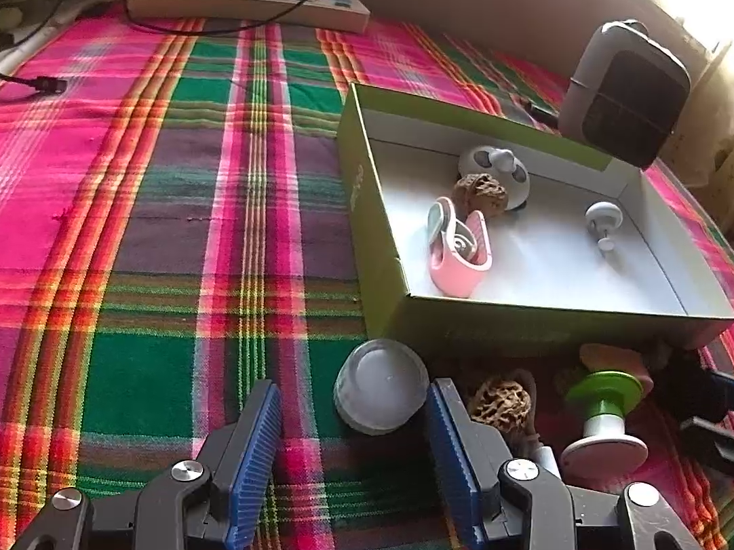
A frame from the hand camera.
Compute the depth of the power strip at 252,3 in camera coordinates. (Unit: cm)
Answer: 33.8 cm or so.
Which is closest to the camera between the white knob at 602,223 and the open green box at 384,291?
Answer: Pretty sure it's the open green box.
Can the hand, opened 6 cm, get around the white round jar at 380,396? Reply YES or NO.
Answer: YES
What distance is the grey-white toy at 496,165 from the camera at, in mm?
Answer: 220 mm, roughly.
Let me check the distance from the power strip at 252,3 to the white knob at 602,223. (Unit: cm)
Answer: My estimate is 36.9 cm.
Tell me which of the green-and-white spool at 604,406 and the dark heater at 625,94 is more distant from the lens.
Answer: The dark heater is deeper.
